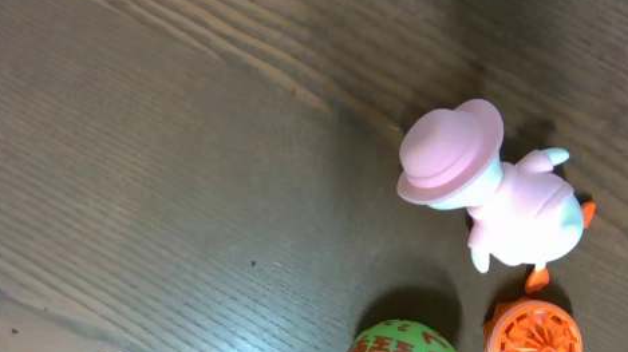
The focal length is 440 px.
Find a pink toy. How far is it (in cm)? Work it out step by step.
Location: (530, 217)
Endpoints: (414, 126), (570, 248)
Span in pixels = sqrt((570 - 414)^2 + (248 - 126)^2) = 198 px
True span: about 10.2 cm
Distance from the camera = focal length * true span / span in pixels = 440 * 10.2 / 198 = 22.7 cm
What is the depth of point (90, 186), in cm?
27.2
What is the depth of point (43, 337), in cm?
27.3
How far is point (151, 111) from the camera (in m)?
0.271
